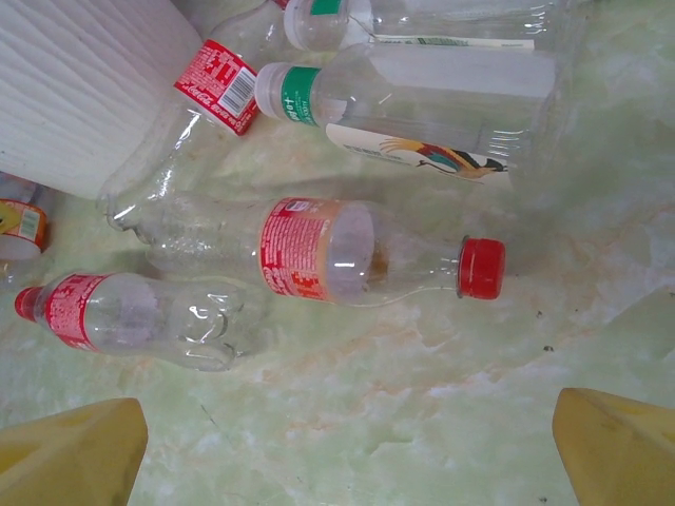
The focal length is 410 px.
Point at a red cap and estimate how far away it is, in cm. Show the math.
Pixel: (483, 255)
Edge pixels: (478, 299), (484, 239)
Span in pixels = √((484 − 478)² + (299 − 239)²) = 60 px
True span ≈ 2.9 cm
Depth = focal length × true span / span in pixels = 410 × 2.9 / 60 = 19.8 cm
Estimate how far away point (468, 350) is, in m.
0.228
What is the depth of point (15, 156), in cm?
33.3
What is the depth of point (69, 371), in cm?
36.8
